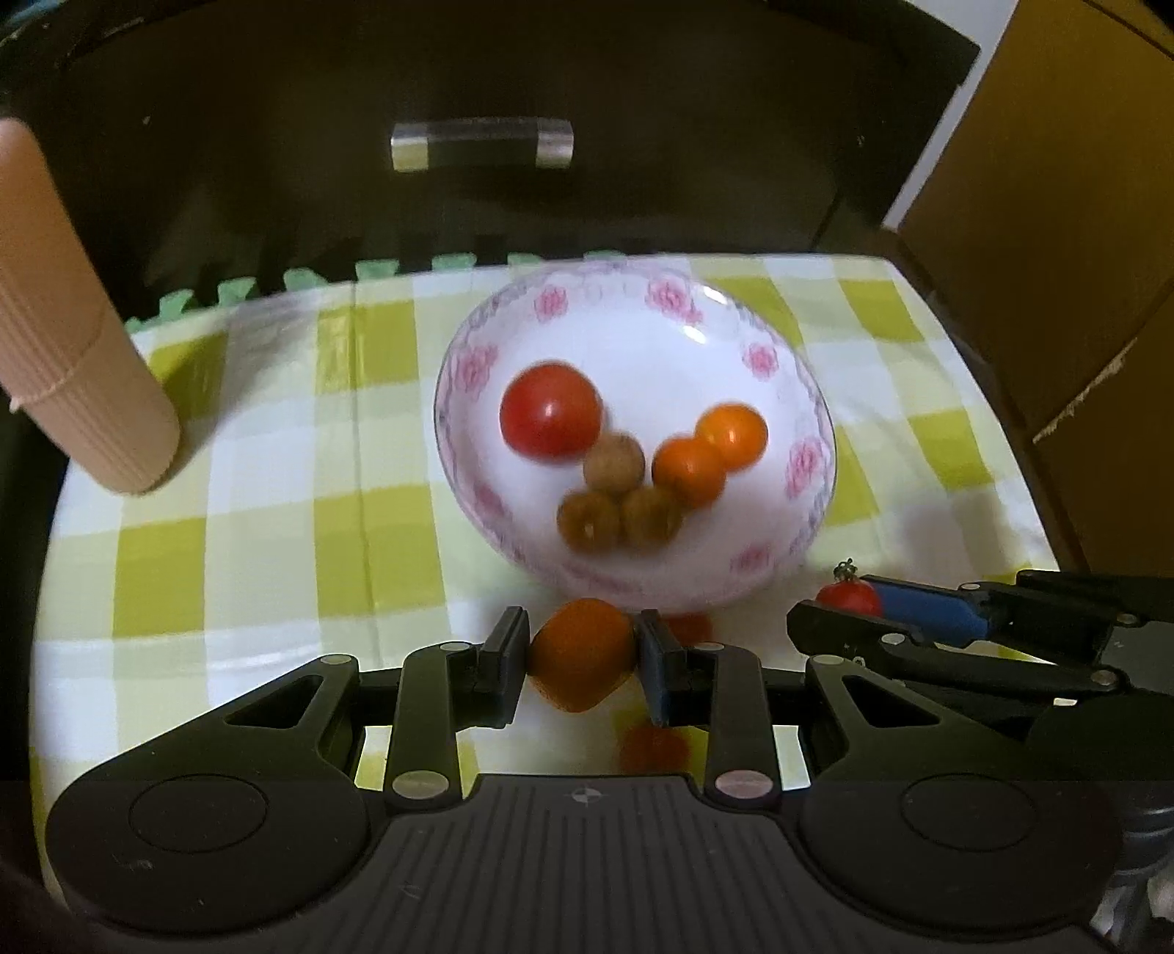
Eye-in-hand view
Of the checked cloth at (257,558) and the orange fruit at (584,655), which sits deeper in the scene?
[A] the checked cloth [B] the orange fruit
[A] the checked cloth
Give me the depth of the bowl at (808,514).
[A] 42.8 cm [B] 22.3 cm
[B] 22.3 cm
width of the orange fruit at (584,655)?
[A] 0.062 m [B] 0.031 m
[B] 0.031 m
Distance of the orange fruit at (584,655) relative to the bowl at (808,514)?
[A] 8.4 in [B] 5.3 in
[B] 5.3 in
